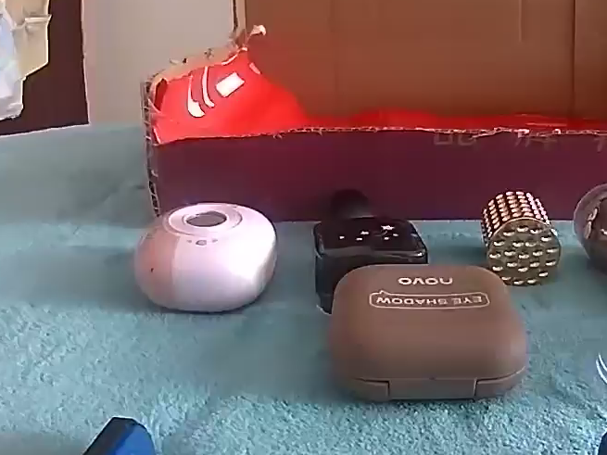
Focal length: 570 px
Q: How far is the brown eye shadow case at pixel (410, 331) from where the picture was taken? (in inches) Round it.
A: 5
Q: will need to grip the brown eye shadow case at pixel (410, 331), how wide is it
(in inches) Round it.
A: 2
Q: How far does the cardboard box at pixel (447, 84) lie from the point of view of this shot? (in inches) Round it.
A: 18
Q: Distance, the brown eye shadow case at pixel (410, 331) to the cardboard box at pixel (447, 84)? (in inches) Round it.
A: 15
